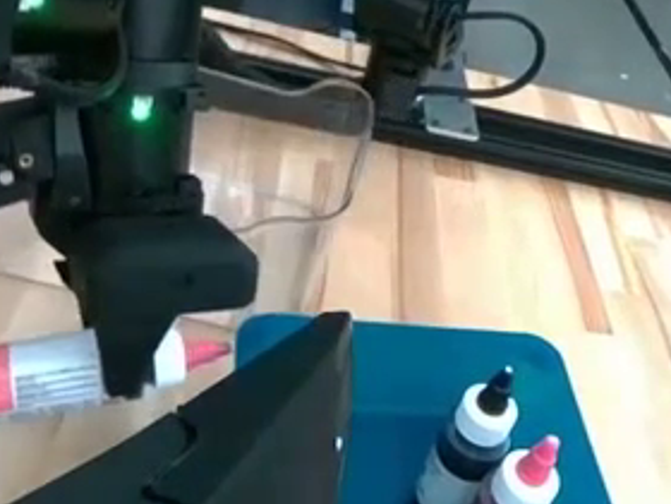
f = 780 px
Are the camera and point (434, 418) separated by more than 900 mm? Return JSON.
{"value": false}
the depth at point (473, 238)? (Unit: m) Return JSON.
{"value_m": 0.623}
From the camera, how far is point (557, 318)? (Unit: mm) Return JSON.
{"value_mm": 570}
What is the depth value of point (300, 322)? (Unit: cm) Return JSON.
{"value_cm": 43.4}
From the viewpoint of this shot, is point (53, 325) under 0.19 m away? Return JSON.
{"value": false}
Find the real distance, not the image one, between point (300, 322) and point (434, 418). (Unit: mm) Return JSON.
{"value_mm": 111}
